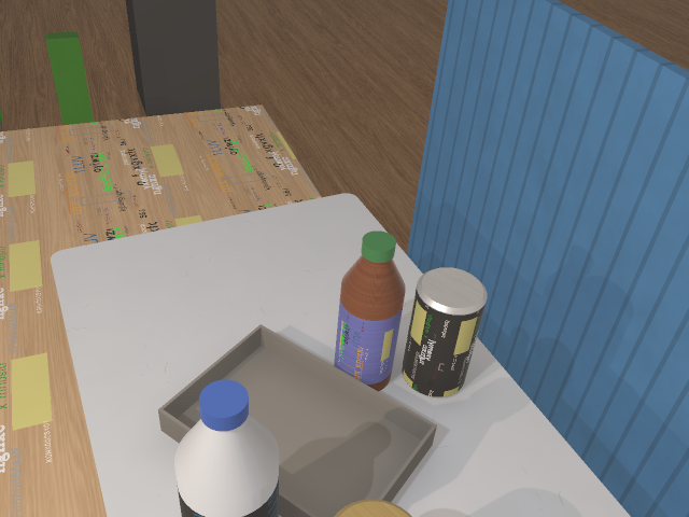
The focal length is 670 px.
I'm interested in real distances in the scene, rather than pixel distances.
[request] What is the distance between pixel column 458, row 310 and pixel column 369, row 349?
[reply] 9.3 centimetres
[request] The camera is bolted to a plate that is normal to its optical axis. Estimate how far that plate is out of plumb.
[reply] 38°
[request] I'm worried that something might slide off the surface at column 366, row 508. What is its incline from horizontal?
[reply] 0°
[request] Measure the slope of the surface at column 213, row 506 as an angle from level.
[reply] 89°
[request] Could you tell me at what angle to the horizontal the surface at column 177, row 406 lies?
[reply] 89°
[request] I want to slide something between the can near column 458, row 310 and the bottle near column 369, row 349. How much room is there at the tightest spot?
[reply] 1.1 centimetres
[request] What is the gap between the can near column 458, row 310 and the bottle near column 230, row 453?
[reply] 20.5 centimetres
